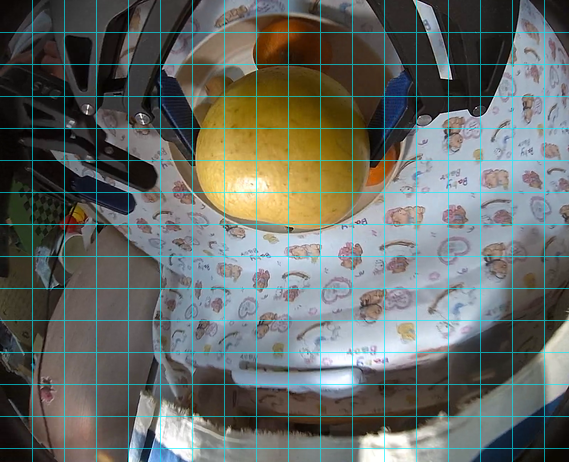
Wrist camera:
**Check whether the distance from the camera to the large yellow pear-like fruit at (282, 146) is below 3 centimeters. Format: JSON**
{"value": false}

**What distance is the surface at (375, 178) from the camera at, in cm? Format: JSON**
{"value_cm": 14.7}

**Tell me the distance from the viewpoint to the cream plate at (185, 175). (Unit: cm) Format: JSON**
{"value_cm": 18.4}

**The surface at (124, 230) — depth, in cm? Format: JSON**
{"value_cm": 30.2}

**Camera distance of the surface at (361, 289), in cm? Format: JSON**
{"value_cm": 20.8}

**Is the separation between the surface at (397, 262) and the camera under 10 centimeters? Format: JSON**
{"value": false}

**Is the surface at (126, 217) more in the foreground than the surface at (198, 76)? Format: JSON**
{"value": false}

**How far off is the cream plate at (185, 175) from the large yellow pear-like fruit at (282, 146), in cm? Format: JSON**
{"value_cm": 15.1}

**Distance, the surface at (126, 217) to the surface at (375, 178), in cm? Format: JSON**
{"value_cm": 34.7}

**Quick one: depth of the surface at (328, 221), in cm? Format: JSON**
{"value_cm": 8.8}

